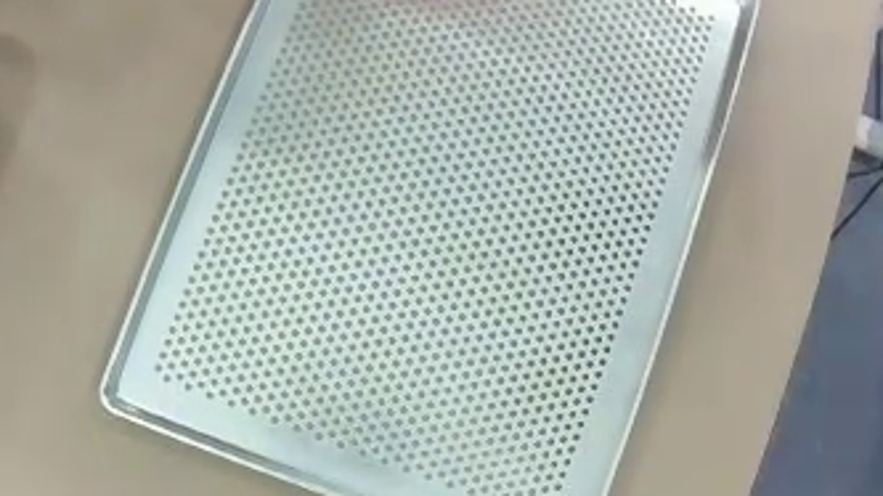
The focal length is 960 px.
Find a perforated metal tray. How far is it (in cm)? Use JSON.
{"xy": [401, 301], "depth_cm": 57.6}
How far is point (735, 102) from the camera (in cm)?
59.1
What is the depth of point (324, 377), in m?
0.571
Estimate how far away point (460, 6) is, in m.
0.591
